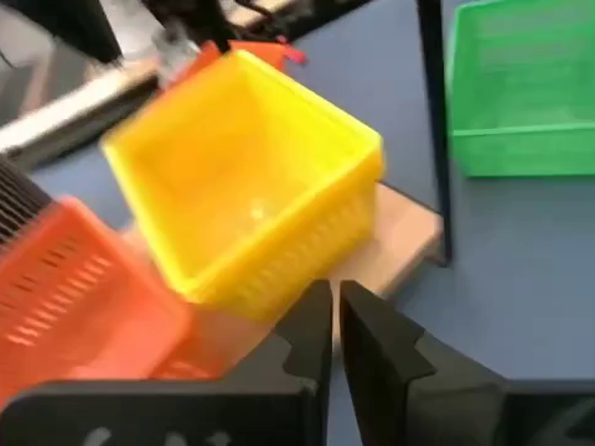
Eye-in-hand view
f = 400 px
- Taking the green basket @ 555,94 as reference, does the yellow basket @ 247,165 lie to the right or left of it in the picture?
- Left
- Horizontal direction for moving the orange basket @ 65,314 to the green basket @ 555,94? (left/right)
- Right
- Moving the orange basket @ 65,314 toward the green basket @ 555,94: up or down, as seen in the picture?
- Up
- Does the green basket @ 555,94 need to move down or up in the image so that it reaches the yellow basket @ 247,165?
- Down
